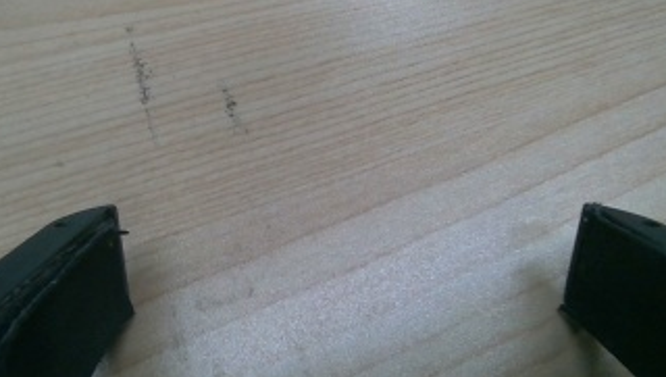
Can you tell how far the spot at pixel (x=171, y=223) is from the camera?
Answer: Approx. 10.2 centimeters
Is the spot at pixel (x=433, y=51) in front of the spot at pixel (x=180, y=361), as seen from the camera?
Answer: No
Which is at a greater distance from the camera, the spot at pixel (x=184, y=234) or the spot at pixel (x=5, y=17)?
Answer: The spot at pixel (x=5, y=17)
